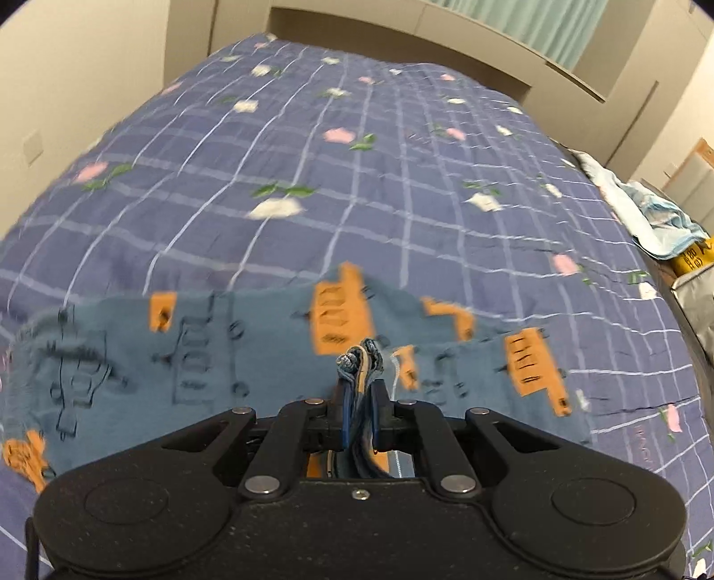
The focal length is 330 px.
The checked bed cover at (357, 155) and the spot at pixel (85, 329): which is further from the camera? checked bed cover at (357, 155)
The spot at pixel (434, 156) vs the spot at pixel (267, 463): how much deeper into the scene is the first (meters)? 0.436
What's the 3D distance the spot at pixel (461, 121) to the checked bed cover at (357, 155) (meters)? 0.412
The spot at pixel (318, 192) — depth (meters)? 0.350
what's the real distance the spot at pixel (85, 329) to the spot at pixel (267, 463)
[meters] 0.179
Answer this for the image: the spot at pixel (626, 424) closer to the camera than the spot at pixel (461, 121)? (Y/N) Y
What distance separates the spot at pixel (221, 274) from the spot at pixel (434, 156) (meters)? 0.408
